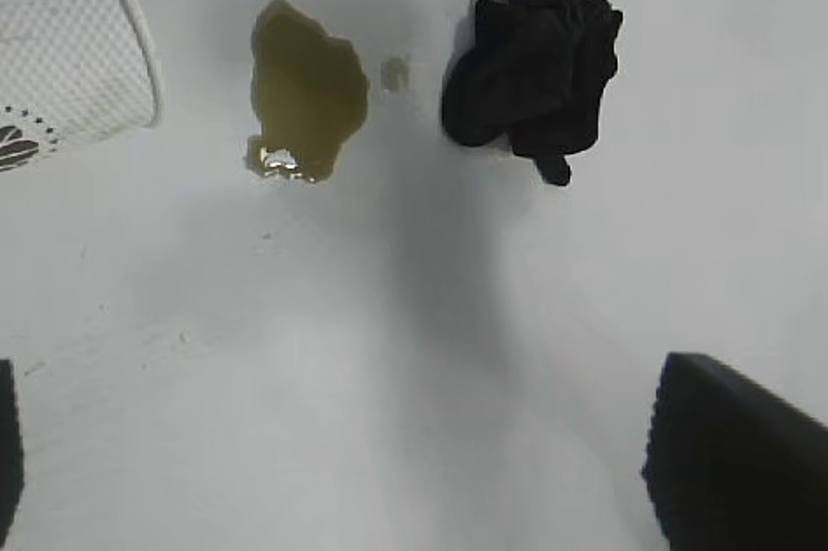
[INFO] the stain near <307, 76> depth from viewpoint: 40 centimeters
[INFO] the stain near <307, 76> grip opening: 5 centimeters
